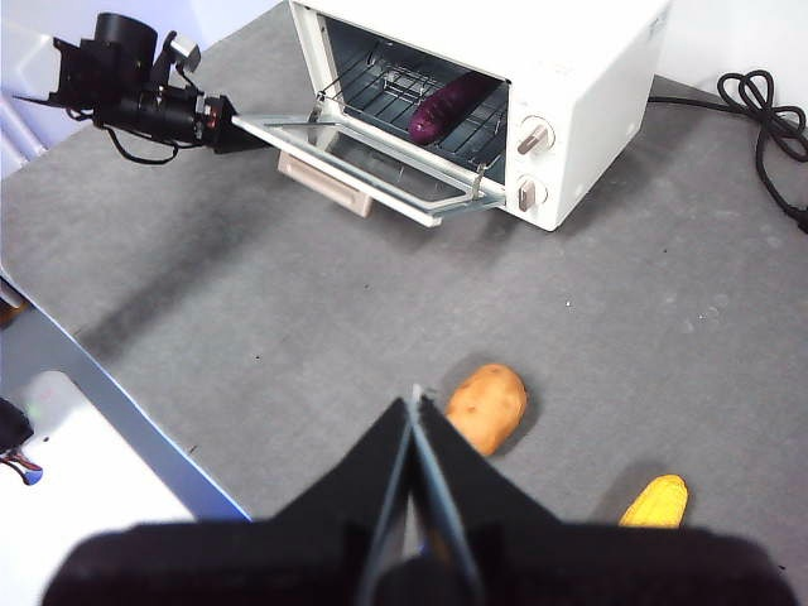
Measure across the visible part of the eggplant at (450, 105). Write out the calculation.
True size ≈ 4.6 cm
Edge pixels: (436, 90), (463, 119)
Size in pixels = sqrt((463 - 436)^2 + (119 - 90)^2) = 40 px
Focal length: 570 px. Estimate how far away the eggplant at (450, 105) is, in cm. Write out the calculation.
Distance = focal length * true size / size in pixels = 570 * 4.6 / 40 = 65.5 cm
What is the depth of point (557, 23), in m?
0.551
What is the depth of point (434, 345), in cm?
60.0
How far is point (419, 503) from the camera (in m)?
0.109
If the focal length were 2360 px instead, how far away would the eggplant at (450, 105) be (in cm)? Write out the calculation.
Distance = focal length * true size / size in pixels = 2360 * 4.6 / 40 = 271.4 cm
